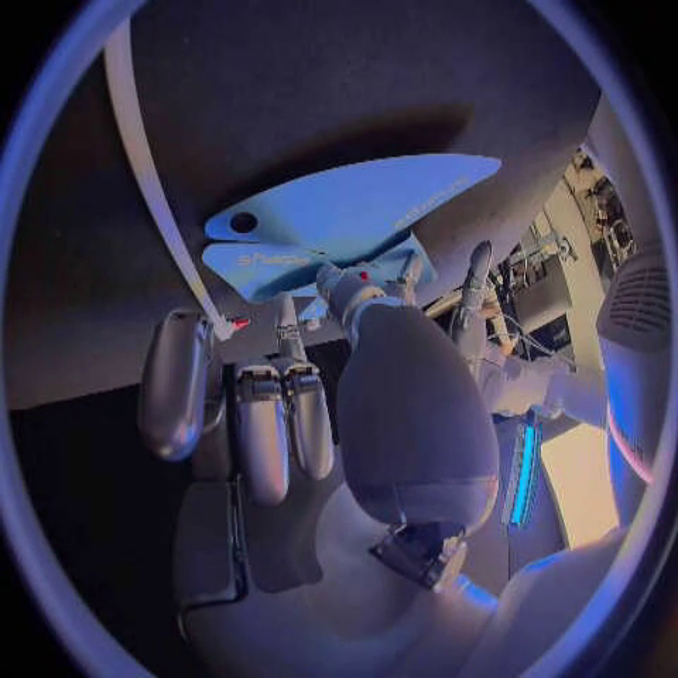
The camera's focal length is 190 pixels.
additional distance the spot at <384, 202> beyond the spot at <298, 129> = 2.3 in
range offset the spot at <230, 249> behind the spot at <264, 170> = 1.2 in
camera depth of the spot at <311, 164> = 3.2 in
